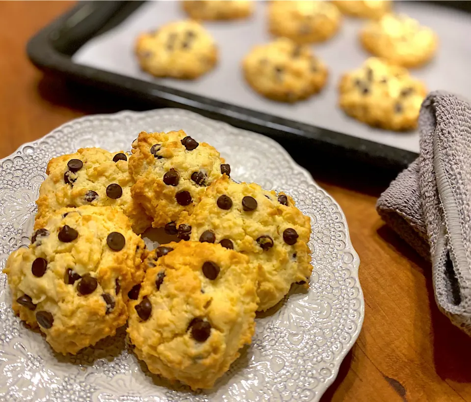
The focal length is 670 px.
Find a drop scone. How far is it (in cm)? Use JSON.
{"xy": [192, 311], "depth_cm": 32.1}
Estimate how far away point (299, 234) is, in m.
0.360
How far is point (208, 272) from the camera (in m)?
0.328
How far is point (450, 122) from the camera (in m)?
0.395
